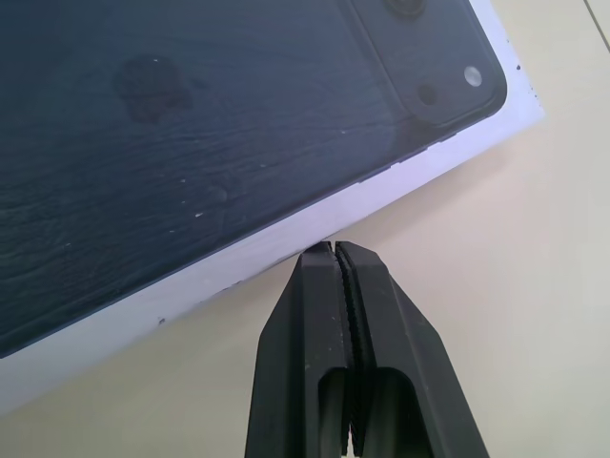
between point (333,210) and point (51,345) which is further from camera
Answer:
point (333,210)
Kindly provide the distance between the box seen at (295,227) and point (221,288). Answer in centimetres. Leave out the unit.
Answer:
2.2
Kindly provide the distance between point (51,345) and point (277,344). Answer in centimetres. Leave out the unit.
Answer:
4.4
Which of the two, point (396,100) or point (155,194), is further from the camera?
Answer:
point (396,100)
How far is the box seen at (295,227) from where the picture was taken? Answer in centimetres. Leave out the unit.
Answer:
9.0
How far does point (277,344) lie from the point of view of this shot? Answer in centimetres. Leave out the unit.
Answer:
6.5
What is the distance between point (333,210) and point (155,194), measured point to point? Answer in centimetres. Leave out the unit.
Answer:
4.1
